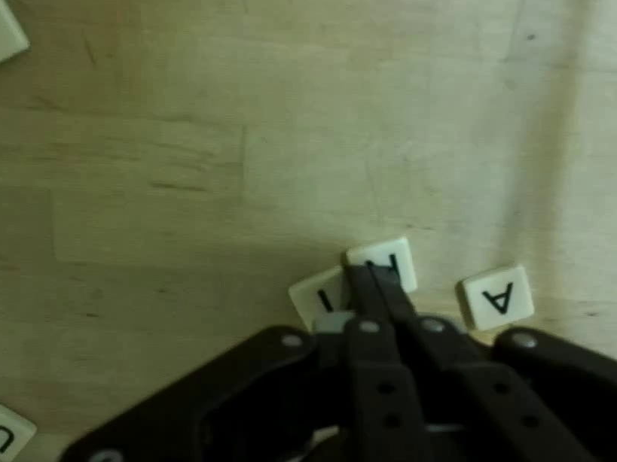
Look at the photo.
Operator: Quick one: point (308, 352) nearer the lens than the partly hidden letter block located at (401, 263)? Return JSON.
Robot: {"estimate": true}
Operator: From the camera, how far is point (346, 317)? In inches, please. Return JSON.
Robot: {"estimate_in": 5.7}
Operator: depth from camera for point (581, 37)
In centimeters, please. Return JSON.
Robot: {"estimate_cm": 15.5}
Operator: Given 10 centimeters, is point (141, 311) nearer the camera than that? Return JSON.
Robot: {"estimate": false}
